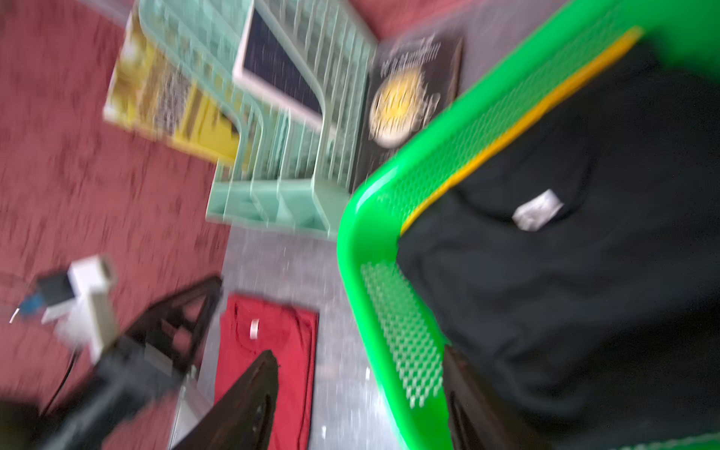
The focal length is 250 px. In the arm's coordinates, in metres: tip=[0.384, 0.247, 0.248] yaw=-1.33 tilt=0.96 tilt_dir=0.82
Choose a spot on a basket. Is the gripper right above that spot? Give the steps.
Basket: pixel (403, 339)
Where the gripper would land: (481, 328)
Gap right in the picture ≈ -0.070 m
Gap up in the picture ≈ -0.013 m
Picture right, in the arm's axes = (cos(yaw), sin(yaw)) = (cos(-1.33), sin(-1.33)) = (0.238, -0.971)
Picture up, in the arm's axes = (-sin(yaw), cos(yaw)) = (0.971, 0.238)
Move = gap right × picture right + gap up × picture up = -0.070 × (0.238, -0.971) + (-0.013) × (0.971, 0.238) = (-0.029, 0.065) m
Goal = tip + move = (0.384, 0.247) + (-0.029, 0.065) = (0.355, 0.312) m
Length of the move = √((-0.029)² + 0.065²) = 0.071 m
Lined up (within 0.02 m)? 0.071 ≥ 0.02, so no
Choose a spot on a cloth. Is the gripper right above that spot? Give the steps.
Cloth: pixel (283, 330)
Where the gripper would land: (481, 328)
Gap right in the picture ≈ -0.339 m
Gap up in the picture ≈ -0.024 m
Picture right, in the arm's axes = (cos(yaw), sin(yaw)) = (cos(-1.33), sin(-1.33)) = (0.238, -0.971)
Picture up, in the arm's axes = (-sin(yaw), cos(yaw)) = (0.971, 0.238)
Move = gap right × picture right + gap up × picture up = -0.339 × (0.238, -0.971) + (-0.024) × (0.971, 0.238) = (-0.104, 0.323) m
Goal = tip + move = (0.384, 0.247) + (-0.104, 0.323) = (0.280, 0.570) m
Length of the move = √((-0.104)² + 0.323²) = 0.339 m
Lined up (within 0.02 m)? 0.339 ≥ 0.02, so no
